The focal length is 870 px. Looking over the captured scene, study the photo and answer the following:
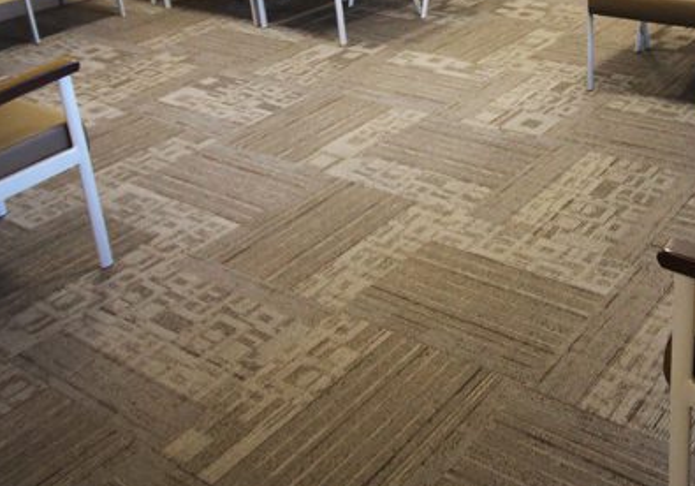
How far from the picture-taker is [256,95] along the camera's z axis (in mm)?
3754

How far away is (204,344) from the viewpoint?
2.28 meters

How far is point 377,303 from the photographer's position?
2342 millimetres

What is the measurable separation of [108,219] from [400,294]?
1.07 metres

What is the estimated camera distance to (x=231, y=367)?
2193 mm

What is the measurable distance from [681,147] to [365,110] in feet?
4.14

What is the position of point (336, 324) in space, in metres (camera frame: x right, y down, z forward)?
(-0.02, 0.20, 2.28)

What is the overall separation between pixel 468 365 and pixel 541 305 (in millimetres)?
289

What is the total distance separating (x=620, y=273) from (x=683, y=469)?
0.91 metres

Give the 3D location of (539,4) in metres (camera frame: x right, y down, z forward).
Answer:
(1.04, -1.29, 4.50)

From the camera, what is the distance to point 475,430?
1.90 m

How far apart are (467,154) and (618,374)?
1249 mm

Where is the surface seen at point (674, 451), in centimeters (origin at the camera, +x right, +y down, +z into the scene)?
(55, 35, 144)

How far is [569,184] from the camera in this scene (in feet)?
9.04

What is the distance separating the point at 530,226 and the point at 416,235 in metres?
0.34

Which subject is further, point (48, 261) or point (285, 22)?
point (285, 22)

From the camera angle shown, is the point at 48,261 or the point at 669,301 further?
the point at 48,261

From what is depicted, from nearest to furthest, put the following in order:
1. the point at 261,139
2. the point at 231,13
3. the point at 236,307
the point at 236,307
the point at 261,139
the point at 231,13

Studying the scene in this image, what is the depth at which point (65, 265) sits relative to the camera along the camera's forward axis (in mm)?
2681

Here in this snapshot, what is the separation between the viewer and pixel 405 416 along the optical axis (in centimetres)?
197

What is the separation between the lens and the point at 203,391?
2126mm

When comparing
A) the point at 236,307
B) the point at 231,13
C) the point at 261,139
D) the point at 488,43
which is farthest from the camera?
the point at 231,13

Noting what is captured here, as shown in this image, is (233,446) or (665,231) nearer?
(233,446)
